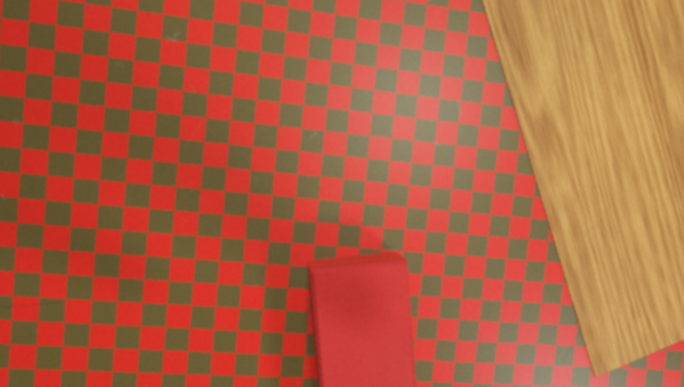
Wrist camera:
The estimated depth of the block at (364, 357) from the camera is 0.159 metres.
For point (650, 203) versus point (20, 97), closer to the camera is point (20, 97).
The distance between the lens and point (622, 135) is 0.189 metres.
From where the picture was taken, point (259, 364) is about 0.176 metres away.
